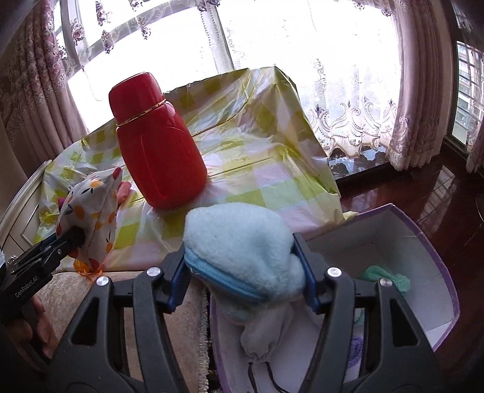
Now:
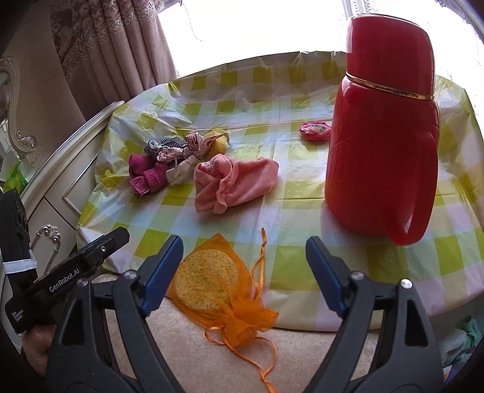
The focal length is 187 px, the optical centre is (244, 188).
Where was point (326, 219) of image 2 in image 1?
[147, 206]
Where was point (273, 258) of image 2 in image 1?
[117, 234]
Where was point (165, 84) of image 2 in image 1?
[79, 141]
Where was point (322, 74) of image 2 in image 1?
[181, 105]
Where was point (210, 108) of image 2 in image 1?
[108, 155]
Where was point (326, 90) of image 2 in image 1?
[185, 117]
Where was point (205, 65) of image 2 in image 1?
[105, 119]
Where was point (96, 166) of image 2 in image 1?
[39, 210]
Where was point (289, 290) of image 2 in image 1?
[121, 248]
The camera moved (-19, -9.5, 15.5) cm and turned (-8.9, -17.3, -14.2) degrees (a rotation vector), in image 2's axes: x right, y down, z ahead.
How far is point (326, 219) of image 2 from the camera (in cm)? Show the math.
Same point in image 1: (147, 206)
Lens distortion: too large to triangulate
Depth by eye ≈ 22.2 cm
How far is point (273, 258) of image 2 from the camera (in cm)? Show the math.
Same point in image 1: (117, 234)
Lens distortion: too large to triangulate
Depth by eye ≈ 20.6 cm
